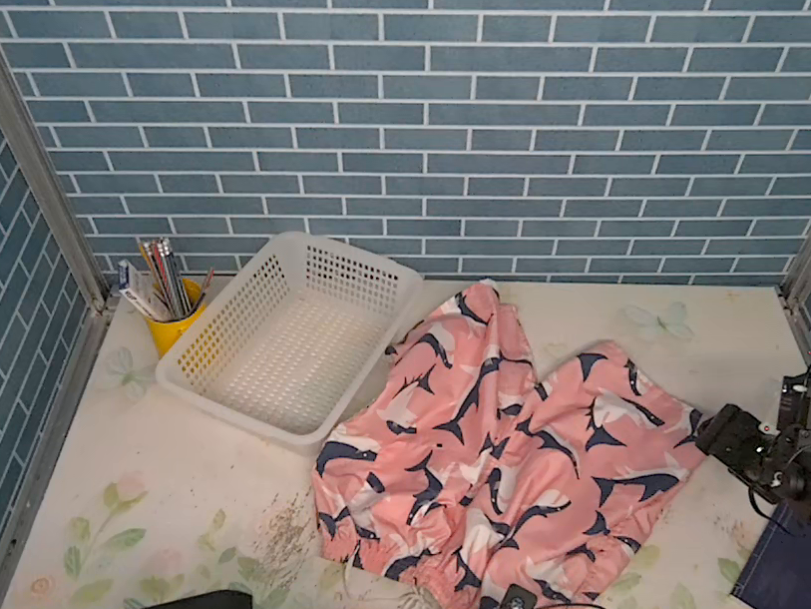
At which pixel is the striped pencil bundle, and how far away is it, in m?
(176, 298), 1.069 m
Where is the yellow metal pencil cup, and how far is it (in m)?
(164, 332), 1.064 m
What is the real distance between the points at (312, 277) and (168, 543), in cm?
46.7
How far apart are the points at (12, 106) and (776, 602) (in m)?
1.16
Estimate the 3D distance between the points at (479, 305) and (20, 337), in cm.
66.4
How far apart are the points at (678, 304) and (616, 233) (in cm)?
17.6
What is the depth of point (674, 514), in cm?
97.2
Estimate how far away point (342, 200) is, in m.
1.14
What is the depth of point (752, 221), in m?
1.18
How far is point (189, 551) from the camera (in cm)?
94.1
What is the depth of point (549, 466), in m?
0.97
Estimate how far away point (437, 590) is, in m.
0.87
